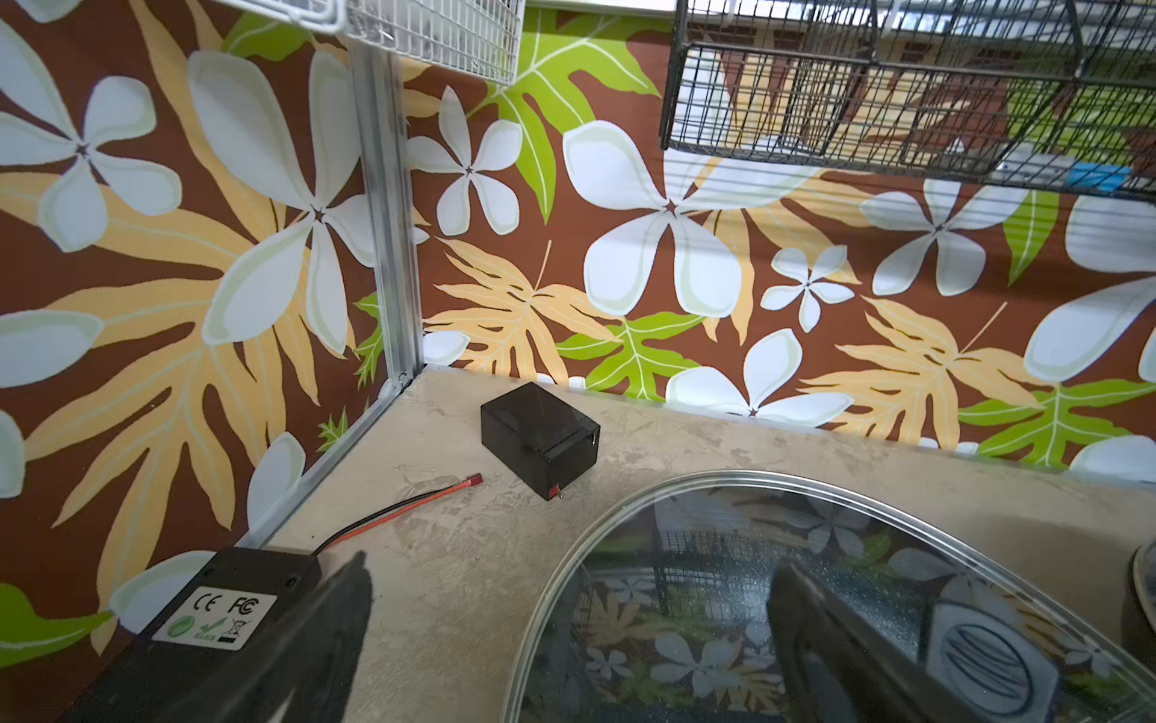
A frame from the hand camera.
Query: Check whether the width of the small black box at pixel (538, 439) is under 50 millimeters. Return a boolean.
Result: False
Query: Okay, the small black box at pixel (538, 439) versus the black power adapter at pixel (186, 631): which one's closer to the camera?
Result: The black power adapter.
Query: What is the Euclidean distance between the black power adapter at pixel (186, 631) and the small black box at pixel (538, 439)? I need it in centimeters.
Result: 24.3 centimeters.
